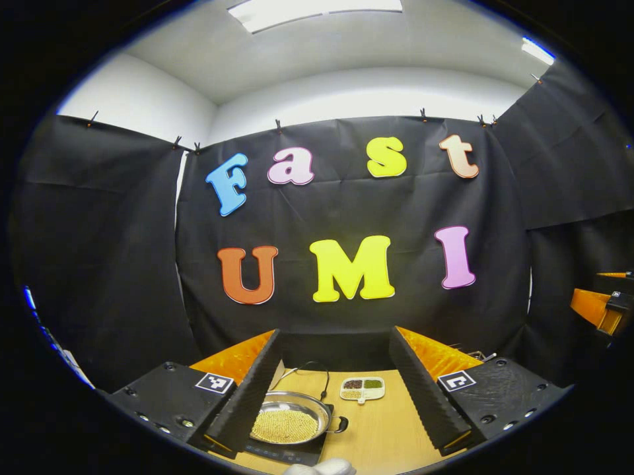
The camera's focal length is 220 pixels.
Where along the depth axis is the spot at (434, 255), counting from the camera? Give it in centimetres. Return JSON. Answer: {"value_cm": 75.3}
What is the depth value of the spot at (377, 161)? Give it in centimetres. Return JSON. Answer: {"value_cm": 85.3}
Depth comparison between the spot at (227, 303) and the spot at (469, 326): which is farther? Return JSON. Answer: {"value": "spot at (227, 303)"}
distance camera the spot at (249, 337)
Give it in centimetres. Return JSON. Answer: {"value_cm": 83.9}
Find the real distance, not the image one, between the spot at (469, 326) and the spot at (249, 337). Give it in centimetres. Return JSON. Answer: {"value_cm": 98.3}
